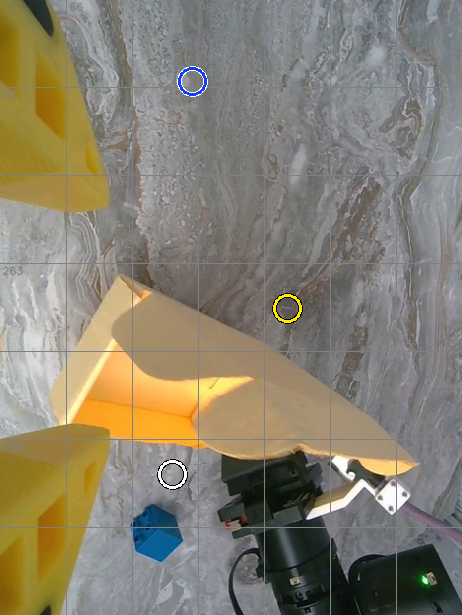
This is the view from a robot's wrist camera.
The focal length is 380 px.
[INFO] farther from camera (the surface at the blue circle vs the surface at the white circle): The surface at the white circle
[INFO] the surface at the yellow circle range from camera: 37.3 centimeters
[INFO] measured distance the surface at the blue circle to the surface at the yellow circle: 21.0 centimeters
